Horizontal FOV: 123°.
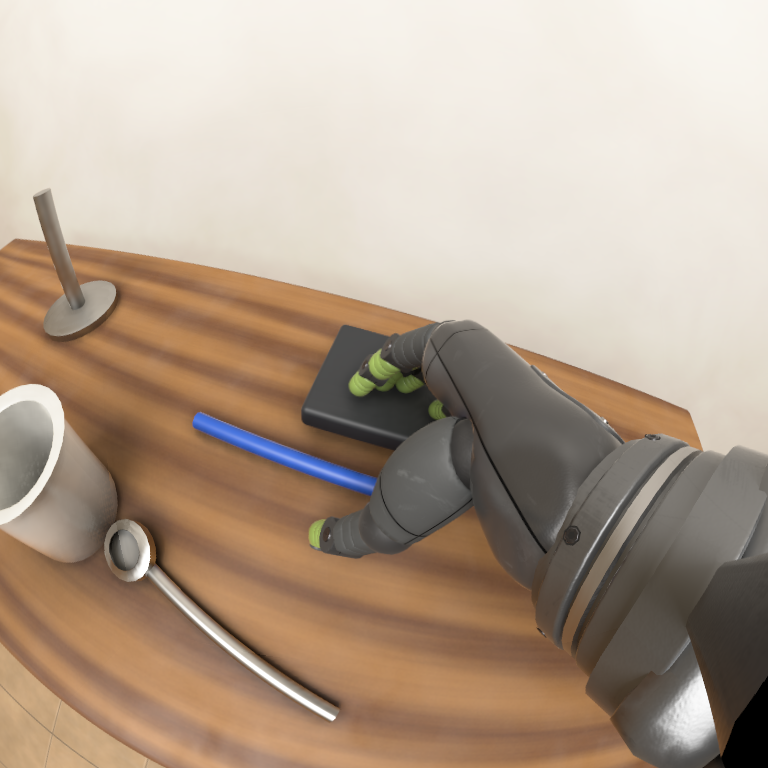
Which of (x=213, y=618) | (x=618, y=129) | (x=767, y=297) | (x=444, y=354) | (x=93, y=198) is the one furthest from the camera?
(x=93, y=198)

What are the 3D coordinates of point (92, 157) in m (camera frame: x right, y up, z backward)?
(-0.517, 0.402, -0.391)

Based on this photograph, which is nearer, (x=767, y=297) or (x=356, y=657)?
(x=356, y=657)

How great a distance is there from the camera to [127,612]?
13.2 cm

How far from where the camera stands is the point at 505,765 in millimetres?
106

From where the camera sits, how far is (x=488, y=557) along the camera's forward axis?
196mm

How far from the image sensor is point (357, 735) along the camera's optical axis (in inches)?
4.61

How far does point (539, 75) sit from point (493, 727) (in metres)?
0.540

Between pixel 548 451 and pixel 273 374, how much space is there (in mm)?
225

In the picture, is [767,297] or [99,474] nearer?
[99,474]

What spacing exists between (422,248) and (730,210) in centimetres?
44.1

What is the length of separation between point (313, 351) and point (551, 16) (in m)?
0.429

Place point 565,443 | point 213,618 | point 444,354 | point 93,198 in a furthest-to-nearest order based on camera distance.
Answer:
1. point 93,198
2. point 213,618
3. point 444,354
4. point 565,443

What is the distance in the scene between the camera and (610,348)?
479 mm

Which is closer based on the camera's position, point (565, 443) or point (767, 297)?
point (565, 443)

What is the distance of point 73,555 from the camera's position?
132mm

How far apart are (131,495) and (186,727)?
14.3cm

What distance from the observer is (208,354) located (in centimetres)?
26.4

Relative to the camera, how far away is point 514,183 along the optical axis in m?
0.353

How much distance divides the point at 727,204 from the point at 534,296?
1.055 ft

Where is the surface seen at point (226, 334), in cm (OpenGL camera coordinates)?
(-13.4, 4.2, -28.1)

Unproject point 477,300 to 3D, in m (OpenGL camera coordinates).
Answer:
(0.132, 0.118, -0.483)

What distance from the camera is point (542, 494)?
0.069 meters
